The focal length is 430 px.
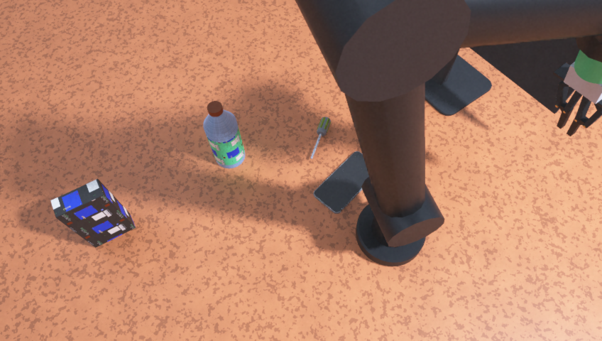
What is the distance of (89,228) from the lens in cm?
83.0

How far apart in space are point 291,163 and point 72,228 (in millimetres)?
464

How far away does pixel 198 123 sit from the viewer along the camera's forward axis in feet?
3.43

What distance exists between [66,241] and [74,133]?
0.28 meters

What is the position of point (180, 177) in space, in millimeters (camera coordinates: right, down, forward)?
(-275, 15, 972)

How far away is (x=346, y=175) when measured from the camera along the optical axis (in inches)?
37.57

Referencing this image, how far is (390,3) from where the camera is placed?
269 millimetres

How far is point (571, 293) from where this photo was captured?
2.696ft

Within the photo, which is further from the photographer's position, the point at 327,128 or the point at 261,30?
the point at 261,30

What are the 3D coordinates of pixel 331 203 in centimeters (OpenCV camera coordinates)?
(6.5, 7.1, 92.1)

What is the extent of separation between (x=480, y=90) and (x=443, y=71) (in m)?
0.11

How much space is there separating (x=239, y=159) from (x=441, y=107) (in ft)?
1.66

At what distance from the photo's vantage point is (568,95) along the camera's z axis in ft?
2.67

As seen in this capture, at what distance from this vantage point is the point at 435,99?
1.05 m

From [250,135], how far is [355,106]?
0.62 m

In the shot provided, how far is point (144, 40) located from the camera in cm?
119.2

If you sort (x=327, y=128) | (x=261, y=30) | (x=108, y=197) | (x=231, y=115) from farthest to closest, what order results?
(x=261, y=30), (x=327, y=128), (x=231, y=115), (x=108, y=197)

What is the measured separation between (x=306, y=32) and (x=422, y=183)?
2.344 ft

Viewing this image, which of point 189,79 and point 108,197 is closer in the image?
point 108,197

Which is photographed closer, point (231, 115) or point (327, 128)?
point (231, 115)

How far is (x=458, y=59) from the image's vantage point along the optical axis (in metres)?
1.11

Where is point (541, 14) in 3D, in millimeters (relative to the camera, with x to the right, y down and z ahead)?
(205, -133, 364)

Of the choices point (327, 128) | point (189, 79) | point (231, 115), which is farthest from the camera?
point (189, 79)
